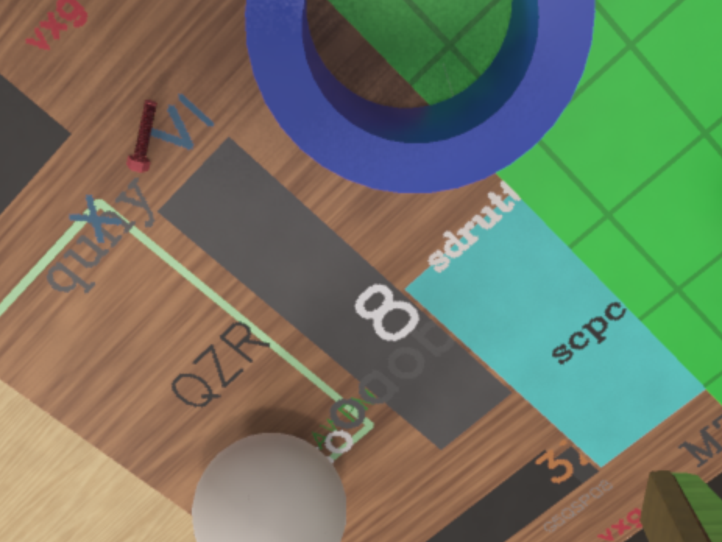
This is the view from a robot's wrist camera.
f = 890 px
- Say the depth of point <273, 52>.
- 28.8 centimetres.
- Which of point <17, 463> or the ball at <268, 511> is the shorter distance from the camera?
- The ball at <268, 511>.
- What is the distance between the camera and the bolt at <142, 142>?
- 34.4 centimetres.
